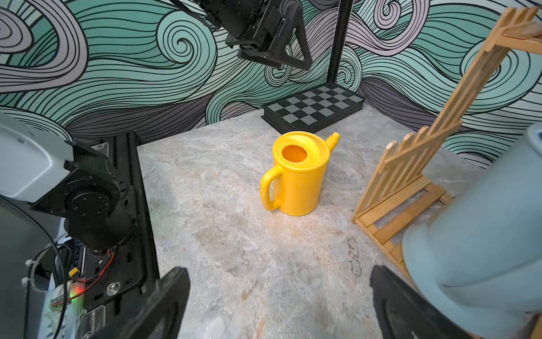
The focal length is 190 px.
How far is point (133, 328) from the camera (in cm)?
6.4
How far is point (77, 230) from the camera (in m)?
0.251
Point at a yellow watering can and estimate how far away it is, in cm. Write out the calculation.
Position in the image: (302, 152)
Opposite edges: (282, 211), (309, 132)
Apparent size = √((309 − 282)² + (211 − 132)²) = 83 px
Real size ≈ 14.2 cm
Distance from the camera = focal length × real size / apparent size = 190 × 14.2 / 83 = 32.5 cm
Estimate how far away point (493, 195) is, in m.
0.183
